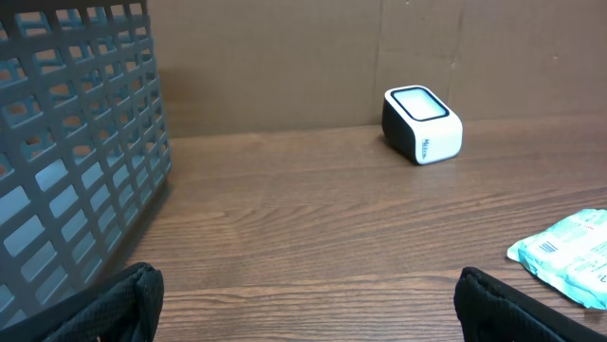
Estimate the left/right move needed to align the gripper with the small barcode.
Right: 23.5 centimeters
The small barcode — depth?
29.6 centimeters
